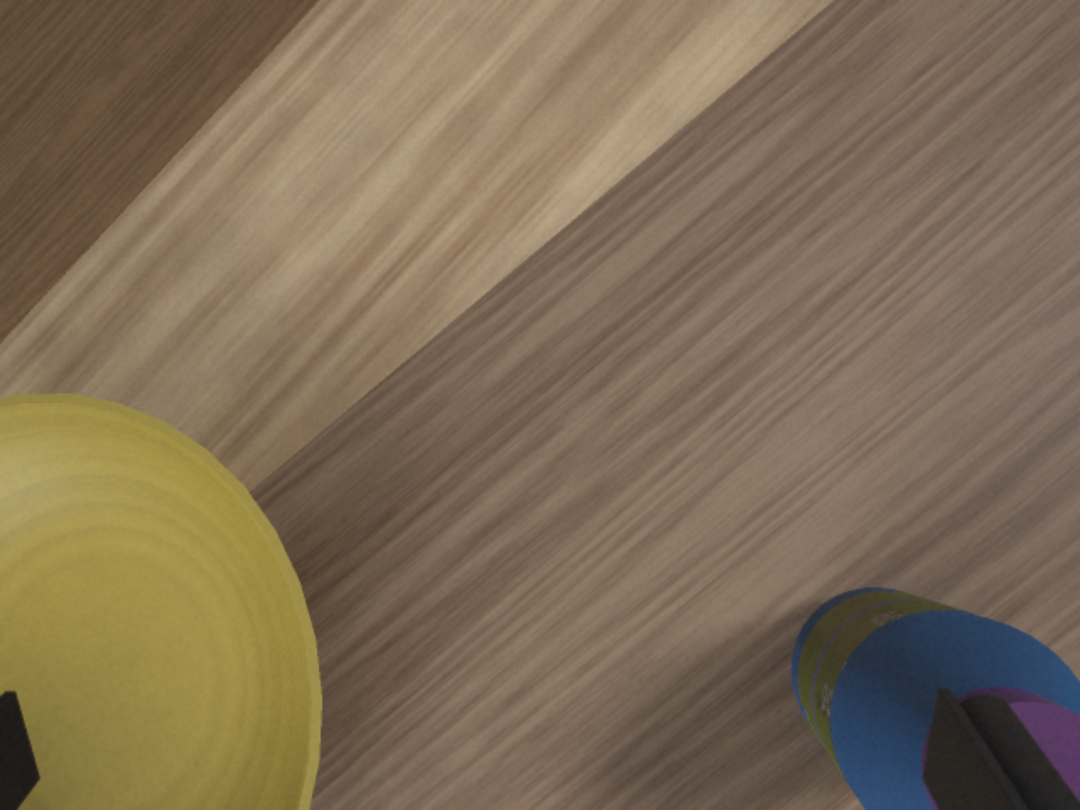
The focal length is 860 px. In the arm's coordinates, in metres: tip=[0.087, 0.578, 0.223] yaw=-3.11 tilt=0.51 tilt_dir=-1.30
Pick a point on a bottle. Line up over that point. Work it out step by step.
Bottle: at (893, 680)
Where the gripper would land: (603, 598)
Gap right in the picture ≈ 0.066 m
Gap up in the picture ≈ -0.008 m
Picture right, in the arm's axes = (cos(yaw), sin(yaw)) = (cos(-3.11), sin(-3.11)) = (-1.000, -0.032)
Picture up, in the arm's axes = (-sin(yaw), cos(yaw)) = (0.032, -1.000)
Move = gap right · picture right + gap up · picture up = 0.066 · (-1.000, -0.032) + (-0.008) · (0.032, -1.000) = (-0.066, 0.006) m
Target = tip + move = (0.087, 0.578) + (-0.066, 0.006) = (0.021, 0.584) m
Distance to move = √((-0.066)² + 0.006²) = 0.066 m
Already lined up (within 0.02 m)? 0.066 ≥ 0.02, so no
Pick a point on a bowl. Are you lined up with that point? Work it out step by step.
Bowl: at (147, 618)
Where the gripper would land: (603, 598)
Gap right in the picture ≈ -0.153 m
Gap up in the picture ≈ -0.006 m
Picture right, in the arm's axes = (cos(yaw), sin(yaw)) = (cos(-3.11), sin(-3.11)) = (-1.000, -0.032)
Picture up, in the arm's axes = (-sin(yaw), cos(yaw)) = (0.032, -1.000)
Move = gap right · picture right + gap up · picture up = -0.153 · (-1.000, -0.032) + (-0.006) · (0.032, -1.000) = (0.153, 0.011) m
Target = tip + move = (0.087, 0.578) + (0.153, 0.011) = (0.240, 0.589) m
Distance to move = √(0.153² + 0.011²) = 0.153 m
Lined up (within 0.02 m)? 0.153 ≥ 0.02, so no
